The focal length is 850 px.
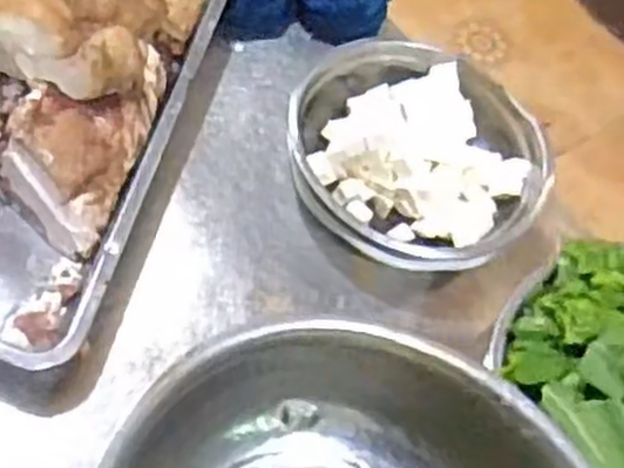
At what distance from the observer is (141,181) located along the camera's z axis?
2.292 ft

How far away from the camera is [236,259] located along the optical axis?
745 millimetres

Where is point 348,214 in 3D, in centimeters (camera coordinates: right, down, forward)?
(2.3, -1.8, 75.2)

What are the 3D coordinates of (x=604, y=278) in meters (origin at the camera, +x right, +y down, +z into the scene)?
(0.199, 0.030, 0.705)

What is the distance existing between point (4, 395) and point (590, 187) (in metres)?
1.51

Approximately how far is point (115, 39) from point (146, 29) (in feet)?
0.25

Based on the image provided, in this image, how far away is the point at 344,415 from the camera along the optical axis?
690 mm

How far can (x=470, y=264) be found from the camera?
773 mm

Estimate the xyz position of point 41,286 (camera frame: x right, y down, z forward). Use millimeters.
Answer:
(-220, 44, 668)

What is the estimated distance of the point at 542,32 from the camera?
6.589ft

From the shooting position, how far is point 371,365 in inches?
25.52

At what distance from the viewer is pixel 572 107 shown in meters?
1.96

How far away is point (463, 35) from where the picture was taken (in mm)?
2007

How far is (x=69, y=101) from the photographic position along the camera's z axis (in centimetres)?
67.3
